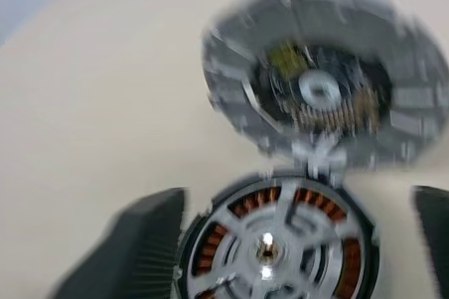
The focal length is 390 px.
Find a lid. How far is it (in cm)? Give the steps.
Location: (330, 81)
Opposite edges: (239, 3), (418, 152)
Span in the image = sqrt((418 - 239)^2 + (152 - 3)^2) = 233 px
True span ≈ 9.6 cm
Distance from the camera = focal length * true span / span in the image = 390 * 9.6 / 233 = 16.1 cm
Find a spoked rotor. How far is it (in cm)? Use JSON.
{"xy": [268, 259], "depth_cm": 15.8}
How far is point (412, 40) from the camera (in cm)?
13.5
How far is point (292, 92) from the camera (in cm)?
17.7
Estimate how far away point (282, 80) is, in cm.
17.4
